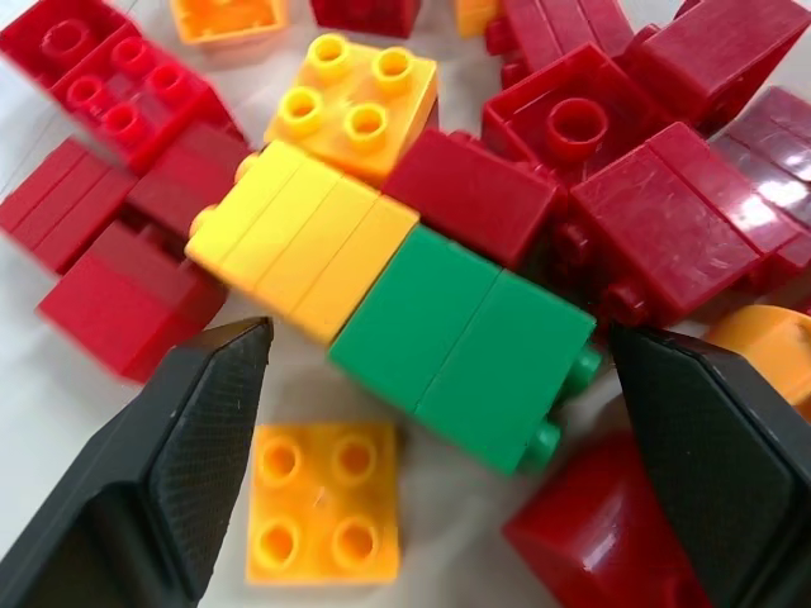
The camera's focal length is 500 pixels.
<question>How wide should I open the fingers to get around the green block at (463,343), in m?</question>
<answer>0.02m</answer>
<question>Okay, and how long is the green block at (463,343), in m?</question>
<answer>0.03m</answer>
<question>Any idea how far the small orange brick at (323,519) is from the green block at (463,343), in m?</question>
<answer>0.04m</answer>
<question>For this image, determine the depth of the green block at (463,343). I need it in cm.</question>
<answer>9cm</answer>
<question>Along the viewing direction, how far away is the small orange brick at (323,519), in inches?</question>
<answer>4in</answer>
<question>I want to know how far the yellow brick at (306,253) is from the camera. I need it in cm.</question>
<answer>10cm</answer>
